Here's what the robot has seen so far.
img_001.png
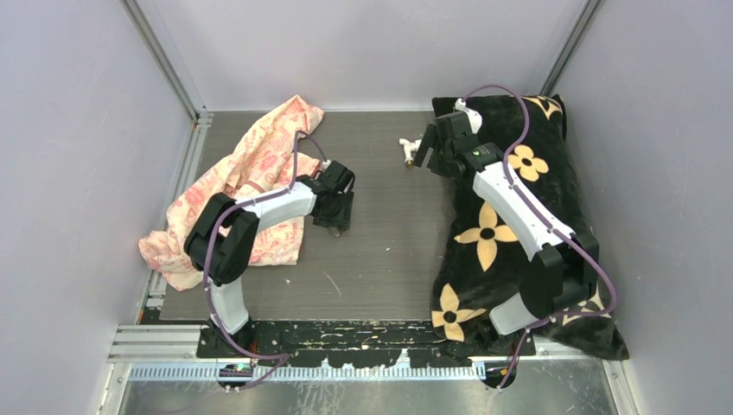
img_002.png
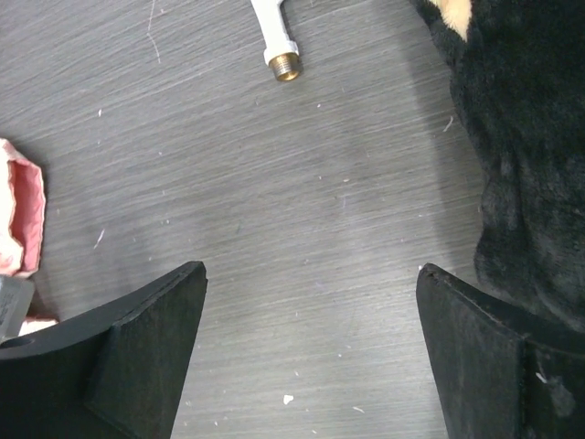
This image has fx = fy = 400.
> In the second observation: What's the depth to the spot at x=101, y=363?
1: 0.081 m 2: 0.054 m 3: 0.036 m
1
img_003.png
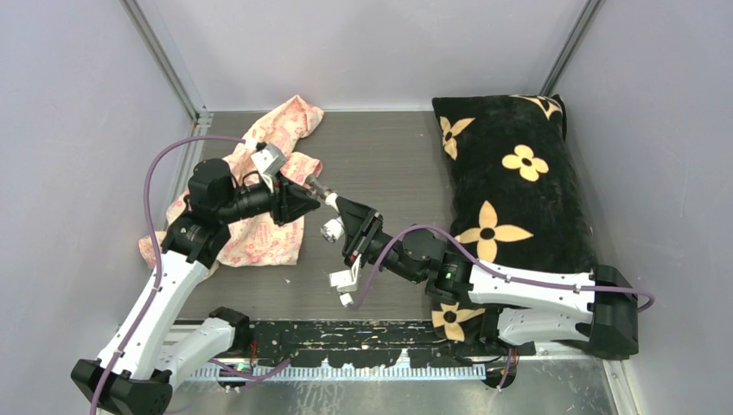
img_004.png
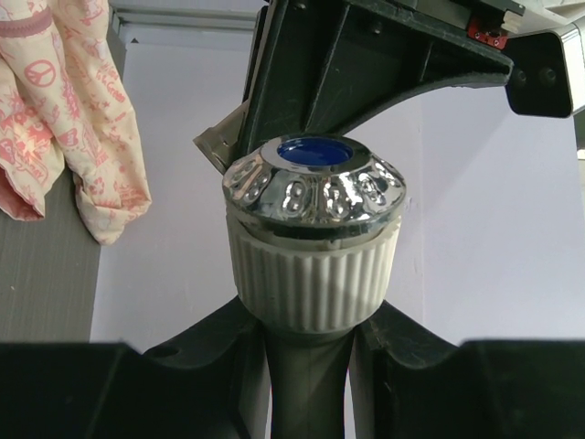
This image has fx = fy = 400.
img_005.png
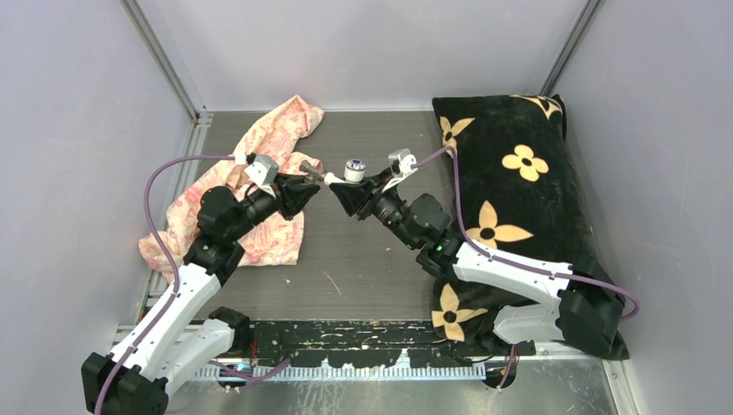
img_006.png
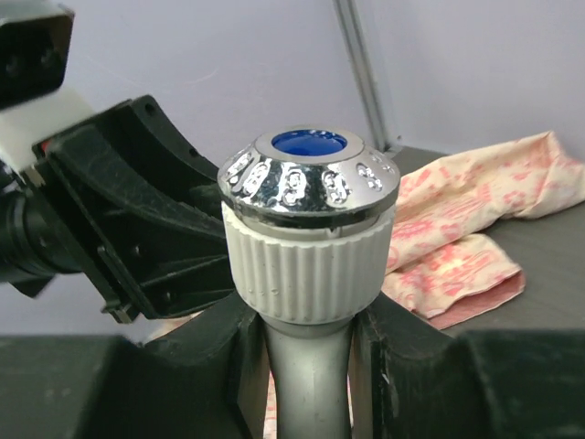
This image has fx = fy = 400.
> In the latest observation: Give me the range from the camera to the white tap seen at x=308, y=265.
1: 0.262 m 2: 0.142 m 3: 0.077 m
3
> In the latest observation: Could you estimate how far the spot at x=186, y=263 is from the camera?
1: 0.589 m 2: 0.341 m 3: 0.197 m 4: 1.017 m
3
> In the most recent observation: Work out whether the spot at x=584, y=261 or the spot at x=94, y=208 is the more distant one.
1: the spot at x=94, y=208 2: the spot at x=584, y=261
2
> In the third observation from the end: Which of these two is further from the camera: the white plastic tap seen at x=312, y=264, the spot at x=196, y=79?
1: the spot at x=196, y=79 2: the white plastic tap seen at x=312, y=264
1
